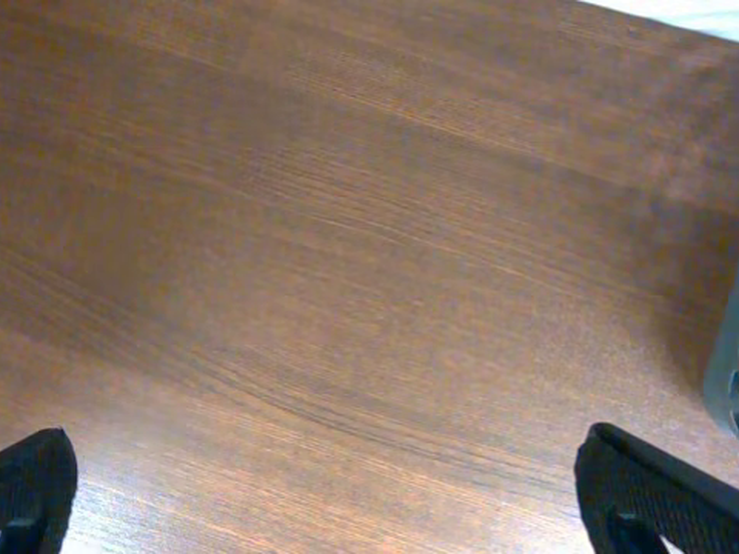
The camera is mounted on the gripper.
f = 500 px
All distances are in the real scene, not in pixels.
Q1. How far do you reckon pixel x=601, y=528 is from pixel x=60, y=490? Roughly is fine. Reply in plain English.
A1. The distance from pixel x=601, y=528 to pixel x=60, y=490 is 0.10m.

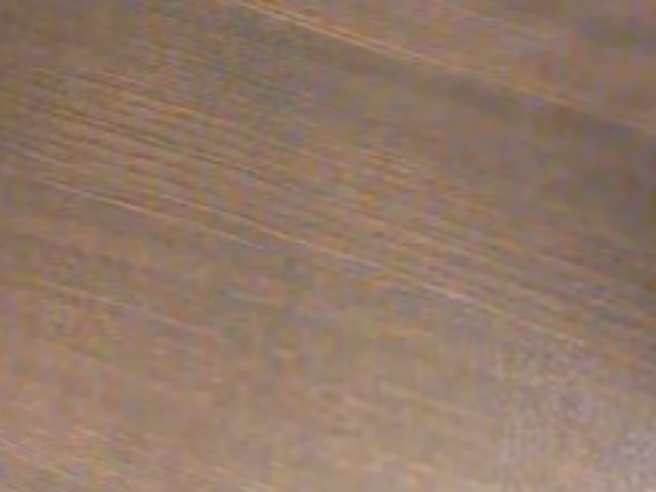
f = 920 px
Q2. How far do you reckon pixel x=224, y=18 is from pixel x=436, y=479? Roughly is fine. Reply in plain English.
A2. The distance from pixel x=224, y=18 to pixel x=436, y=479 is 0.23m.

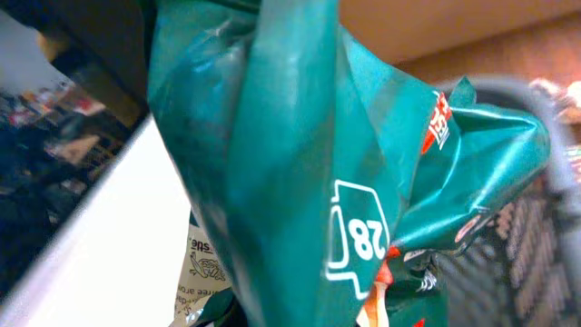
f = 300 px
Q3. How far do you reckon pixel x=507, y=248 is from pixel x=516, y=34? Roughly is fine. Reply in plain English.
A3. The distance from pixel x=507, y=248 to pixel x=516, y=34 is 0.61m.

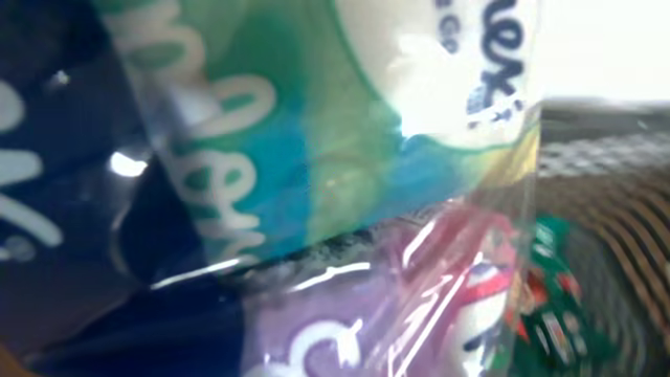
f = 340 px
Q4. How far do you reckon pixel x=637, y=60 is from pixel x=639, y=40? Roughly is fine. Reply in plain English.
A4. The distance from pixel x=637, y=60 to pixel x=639, y=40 is 0.03m.

